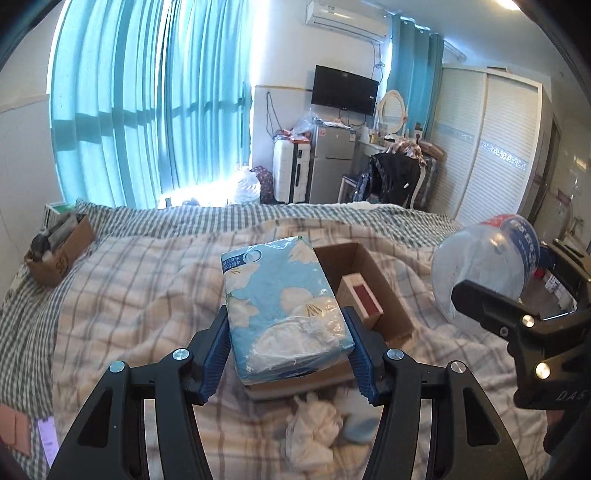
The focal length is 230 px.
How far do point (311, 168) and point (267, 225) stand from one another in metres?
1.624

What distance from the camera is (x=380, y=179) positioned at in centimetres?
140.2

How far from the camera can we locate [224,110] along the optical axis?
1.885 metres

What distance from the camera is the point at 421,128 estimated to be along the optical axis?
2157 mm

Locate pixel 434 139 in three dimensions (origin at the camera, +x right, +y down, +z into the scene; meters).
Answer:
(1.866, -1.441, 2.170)

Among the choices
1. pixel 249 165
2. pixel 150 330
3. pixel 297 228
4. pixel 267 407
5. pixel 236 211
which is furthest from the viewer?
pixel 249 165

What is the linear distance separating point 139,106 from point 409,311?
1.985m

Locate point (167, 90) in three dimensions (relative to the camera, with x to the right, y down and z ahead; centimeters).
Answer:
(-114.4, -156.0, 154.2)

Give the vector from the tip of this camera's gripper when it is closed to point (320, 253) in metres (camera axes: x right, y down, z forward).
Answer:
(0.055, -0.033, 0.234)

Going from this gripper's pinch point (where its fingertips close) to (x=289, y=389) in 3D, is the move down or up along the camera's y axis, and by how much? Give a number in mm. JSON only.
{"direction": "down", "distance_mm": 131}

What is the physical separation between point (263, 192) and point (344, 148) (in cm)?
88.6

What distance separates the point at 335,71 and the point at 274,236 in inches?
84.34

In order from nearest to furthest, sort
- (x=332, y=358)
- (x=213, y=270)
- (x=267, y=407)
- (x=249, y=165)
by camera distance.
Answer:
(x=332, y=358)
(x=267, y=407)
(x=213, y=270)
(x=249, y=165)

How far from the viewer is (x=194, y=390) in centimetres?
6.1

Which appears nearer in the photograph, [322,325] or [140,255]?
[322,325]

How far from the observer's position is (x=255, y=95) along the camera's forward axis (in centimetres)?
178.5

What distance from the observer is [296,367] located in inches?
3.22

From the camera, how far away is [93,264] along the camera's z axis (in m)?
0.351

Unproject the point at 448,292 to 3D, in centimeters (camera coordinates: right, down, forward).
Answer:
(8.9, 2.2, 10.1)

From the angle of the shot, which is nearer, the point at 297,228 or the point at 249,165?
the point at 297,228

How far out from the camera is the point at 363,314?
0.264m

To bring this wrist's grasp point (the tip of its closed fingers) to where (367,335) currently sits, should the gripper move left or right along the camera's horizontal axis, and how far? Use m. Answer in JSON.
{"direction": "right", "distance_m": 0.034}

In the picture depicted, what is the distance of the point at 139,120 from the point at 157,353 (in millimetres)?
1780

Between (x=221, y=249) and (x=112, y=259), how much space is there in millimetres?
258

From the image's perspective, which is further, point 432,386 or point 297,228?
point 297,228

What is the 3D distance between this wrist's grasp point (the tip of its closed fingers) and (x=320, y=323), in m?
0.043

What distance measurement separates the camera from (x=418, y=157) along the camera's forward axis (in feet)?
4.295
